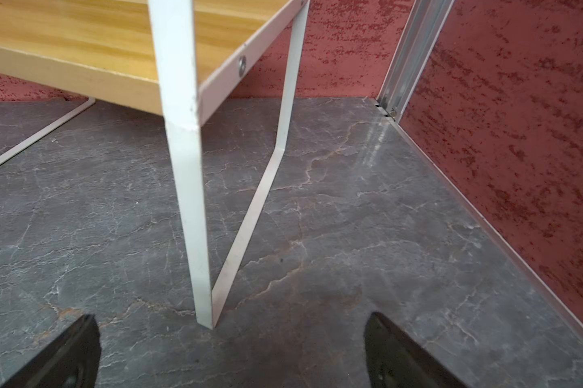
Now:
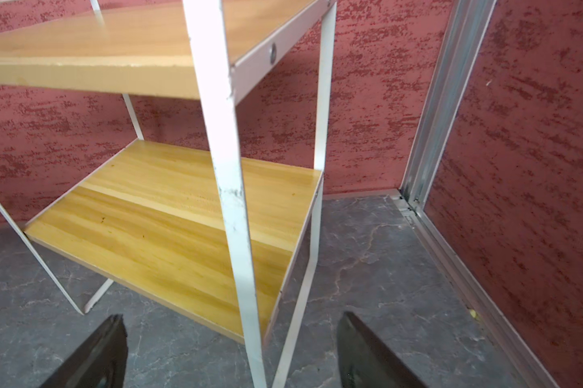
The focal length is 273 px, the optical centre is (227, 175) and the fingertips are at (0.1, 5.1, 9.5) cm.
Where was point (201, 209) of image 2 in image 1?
out of view
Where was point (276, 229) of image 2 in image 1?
[237, 6]
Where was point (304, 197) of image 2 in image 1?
out of view
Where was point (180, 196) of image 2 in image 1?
out of view
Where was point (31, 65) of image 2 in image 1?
out of view
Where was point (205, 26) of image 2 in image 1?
out of view
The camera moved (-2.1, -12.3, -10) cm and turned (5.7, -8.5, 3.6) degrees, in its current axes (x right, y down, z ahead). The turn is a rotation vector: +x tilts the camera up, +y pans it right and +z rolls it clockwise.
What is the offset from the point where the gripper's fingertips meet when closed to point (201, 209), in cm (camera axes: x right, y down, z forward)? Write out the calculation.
Same point in image 1: out of view, so can't triangulate
Depth by eye ≈ 29.6 cm
Right of the camera ≈ -2.8 cm
Down from the camera ≈ 3.4 cm
From the fingertips = (right, down, depth) - fingertips = (-2.8, 3.4, 29.6) - (0.1, 5.1, 9.5) = (-2.9, -1.7, 20.1) cm
Between the fingers? no
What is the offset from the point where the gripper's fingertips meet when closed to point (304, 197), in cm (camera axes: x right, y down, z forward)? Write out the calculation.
Same point in image 1: out of view, so can't triangulate
Depth by eye ≈ 29.2 cm
Right of the camera ≈ 8.2 cm
Down from the camera ≈ 2.2 cm
From the fingertips = (right, down, depth) - fingertips = (8.2, 2.2, 29.2) - (0.1, 5.1, 9.5) = (8.1, -2.9, 19.7) cm
Between the fingers? no
